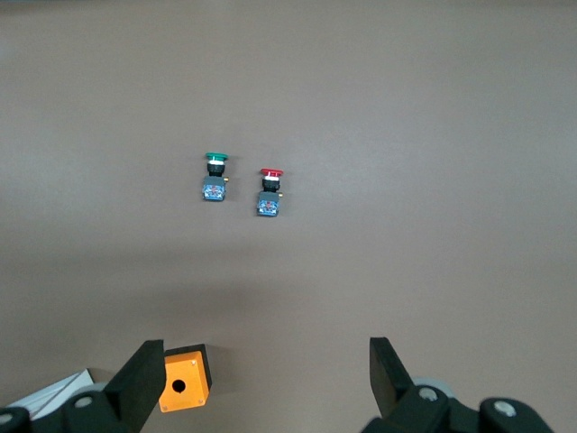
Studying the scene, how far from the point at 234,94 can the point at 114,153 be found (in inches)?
9.08

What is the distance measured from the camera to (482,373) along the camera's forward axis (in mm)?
636

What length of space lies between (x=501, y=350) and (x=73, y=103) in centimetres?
87.8

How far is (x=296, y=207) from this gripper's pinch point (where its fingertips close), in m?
0.455

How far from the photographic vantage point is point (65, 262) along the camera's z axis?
0.606 metres

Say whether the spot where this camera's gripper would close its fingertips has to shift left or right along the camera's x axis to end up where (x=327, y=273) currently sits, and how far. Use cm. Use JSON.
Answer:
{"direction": "right", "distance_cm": 7.6}

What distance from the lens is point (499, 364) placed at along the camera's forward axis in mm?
636

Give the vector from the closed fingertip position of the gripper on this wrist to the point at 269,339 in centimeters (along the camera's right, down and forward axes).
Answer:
(-2.8, 15.8, 46.0)

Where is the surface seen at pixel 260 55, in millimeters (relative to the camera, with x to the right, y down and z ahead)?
(-52, -278, 594)

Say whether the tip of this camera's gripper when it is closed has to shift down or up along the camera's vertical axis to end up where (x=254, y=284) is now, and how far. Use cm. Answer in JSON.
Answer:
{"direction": "down", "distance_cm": 5.8}

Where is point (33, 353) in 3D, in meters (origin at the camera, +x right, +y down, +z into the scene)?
(-0.456, 0.240, 0.613)

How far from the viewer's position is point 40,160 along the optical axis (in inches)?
23.42

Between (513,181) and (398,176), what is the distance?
8.17 inches

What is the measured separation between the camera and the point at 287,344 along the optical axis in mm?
625

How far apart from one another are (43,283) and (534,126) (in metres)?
0.909

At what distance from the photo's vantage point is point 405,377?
0.381 ft

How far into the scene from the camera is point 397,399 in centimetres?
11.3

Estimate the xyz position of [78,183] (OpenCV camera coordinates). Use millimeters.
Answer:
(-366, -59, 599)

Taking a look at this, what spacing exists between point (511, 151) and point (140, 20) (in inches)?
26.90

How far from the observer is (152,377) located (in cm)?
13.7

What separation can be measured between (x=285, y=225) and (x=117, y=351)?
1.226ft

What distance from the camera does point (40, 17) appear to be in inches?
22.90
